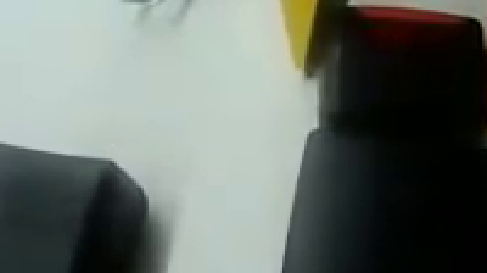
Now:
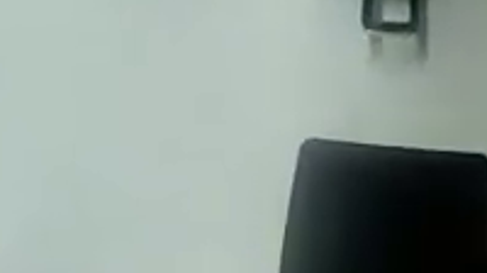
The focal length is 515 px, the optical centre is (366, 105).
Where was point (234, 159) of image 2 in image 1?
[5, 143]
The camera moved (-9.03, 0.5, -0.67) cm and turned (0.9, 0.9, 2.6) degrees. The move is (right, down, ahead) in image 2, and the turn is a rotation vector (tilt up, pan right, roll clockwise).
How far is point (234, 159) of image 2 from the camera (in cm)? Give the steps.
In image 1: (5, 143)
Lens distortion: too large to triangulate
Depth by eye ≈ 15.6 cm
